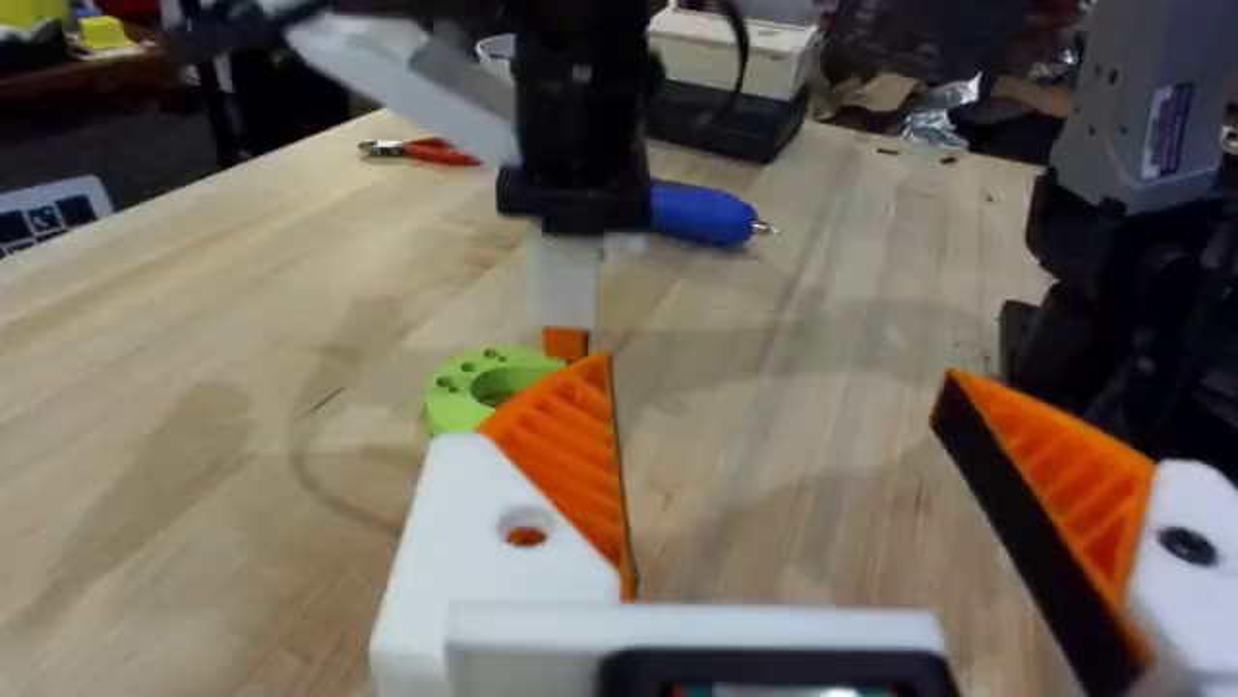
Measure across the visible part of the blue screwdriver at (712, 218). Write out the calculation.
True size: about 4.7 cm
Edges: (707, 244), (718, 189)
Size in the image = sqrt((718 - 707)^2 + (244 - 189)^2) = 56 px
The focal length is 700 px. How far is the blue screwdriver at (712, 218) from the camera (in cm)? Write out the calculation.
Distance from the camera = focal length * true size / size in the image = 700 * 4.7 / 56 = 58.8 cm
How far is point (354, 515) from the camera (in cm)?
35.4
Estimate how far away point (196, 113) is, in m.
3.279
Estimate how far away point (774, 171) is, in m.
0.777
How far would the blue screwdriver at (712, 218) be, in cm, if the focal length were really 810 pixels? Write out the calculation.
Distance from the camera = focal length * true size / size in the image = 810 * 4.7 / 56 = 68.0 cm
